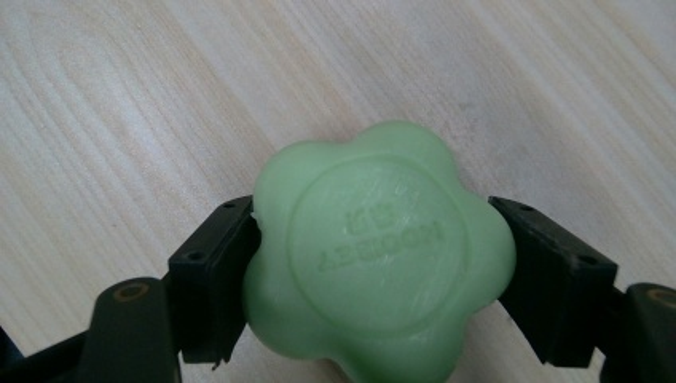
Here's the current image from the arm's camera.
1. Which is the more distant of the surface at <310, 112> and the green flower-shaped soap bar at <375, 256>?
surface at <310, 112>
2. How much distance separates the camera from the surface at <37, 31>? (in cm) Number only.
11.4
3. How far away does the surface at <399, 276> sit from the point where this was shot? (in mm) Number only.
68
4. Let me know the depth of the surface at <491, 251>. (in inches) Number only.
2.8
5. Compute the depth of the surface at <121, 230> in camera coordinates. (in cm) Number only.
11.4
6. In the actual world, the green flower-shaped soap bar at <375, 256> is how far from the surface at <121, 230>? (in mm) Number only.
91
